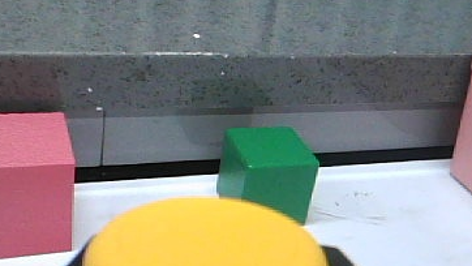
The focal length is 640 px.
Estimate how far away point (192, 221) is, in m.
0.11
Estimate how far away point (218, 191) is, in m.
0.44
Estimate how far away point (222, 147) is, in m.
0.46
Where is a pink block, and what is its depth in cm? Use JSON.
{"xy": [13, 157], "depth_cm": 33.9}
